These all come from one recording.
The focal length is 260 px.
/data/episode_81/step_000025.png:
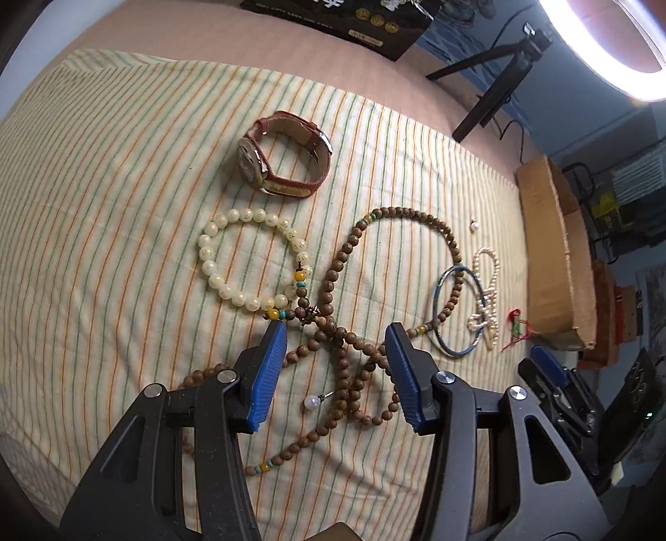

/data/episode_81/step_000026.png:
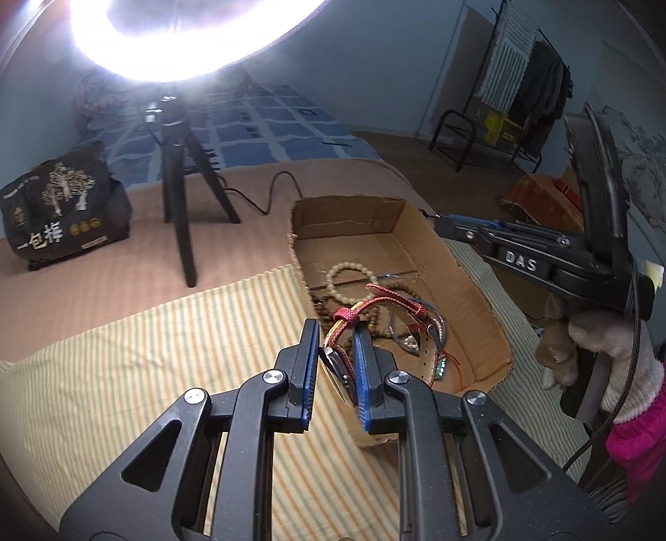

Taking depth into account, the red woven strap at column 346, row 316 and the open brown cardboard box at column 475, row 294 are 20.0 cm apart.
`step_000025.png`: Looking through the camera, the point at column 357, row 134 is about 18.6 cm away.
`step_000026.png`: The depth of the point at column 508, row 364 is 19.3 cm.
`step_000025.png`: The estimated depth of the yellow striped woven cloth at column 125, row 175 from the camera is 11.0 cm.
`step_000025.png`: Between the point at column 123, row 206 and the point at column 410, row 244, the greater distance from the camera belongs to the point at column 410, row 244.
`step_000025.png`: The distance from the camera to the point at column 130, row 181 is 11.1 cm.
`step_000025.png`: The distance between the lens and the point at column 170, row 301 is 11.1 cm.
